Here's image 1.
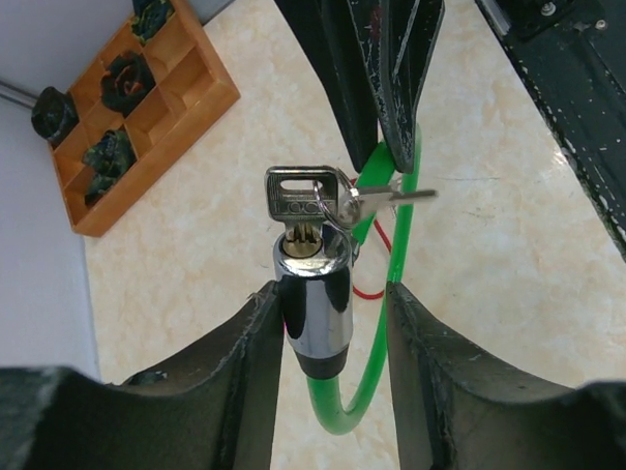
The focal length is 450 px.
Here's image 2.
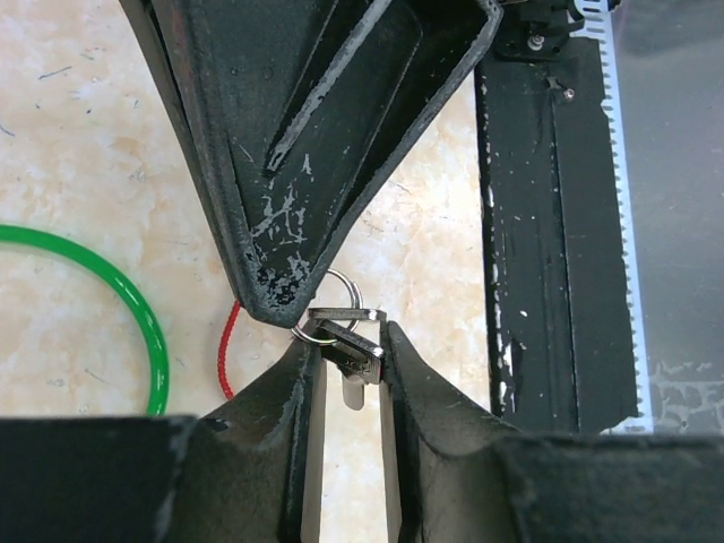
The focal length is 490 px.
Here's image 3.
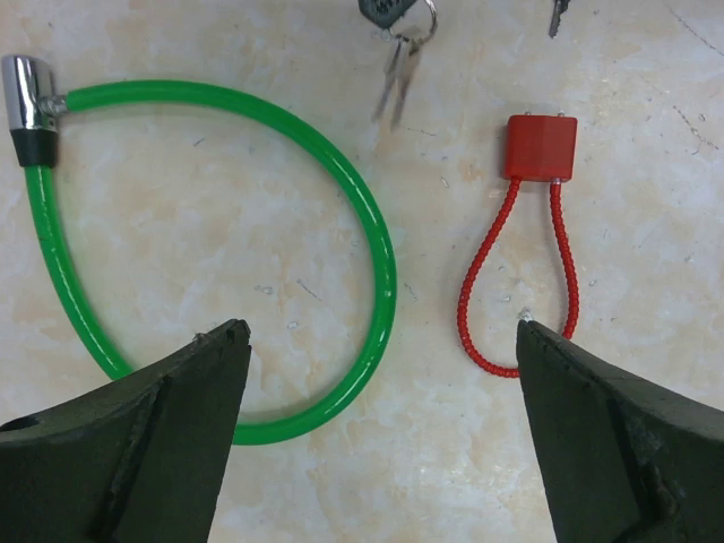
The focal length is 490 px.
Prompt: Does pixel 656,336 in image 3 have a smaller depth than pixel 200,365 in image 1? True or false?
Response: False.

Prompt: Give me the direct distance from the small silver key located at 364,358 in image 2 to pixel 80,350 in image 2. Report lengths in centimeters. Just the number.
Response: 28.5

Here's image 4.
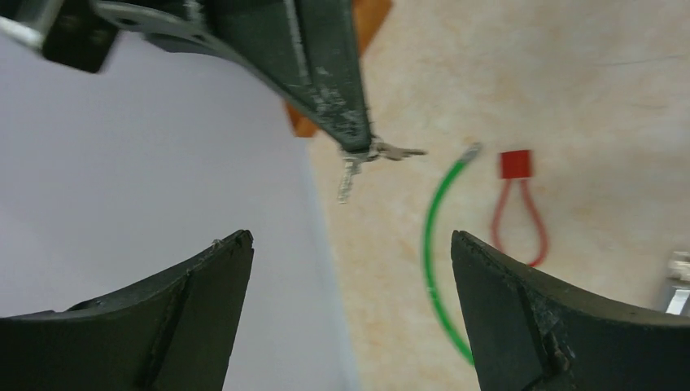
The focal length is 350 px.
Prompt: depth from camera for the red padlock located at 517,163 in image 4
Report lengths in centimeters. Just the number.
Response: 38.7

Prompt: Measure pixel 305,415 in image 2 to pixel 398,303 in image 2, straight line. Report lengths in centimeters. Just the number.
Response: 28.0

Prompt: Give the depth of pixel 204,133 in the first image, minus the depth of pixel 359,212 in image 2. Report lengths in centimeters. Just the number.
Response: 56.8

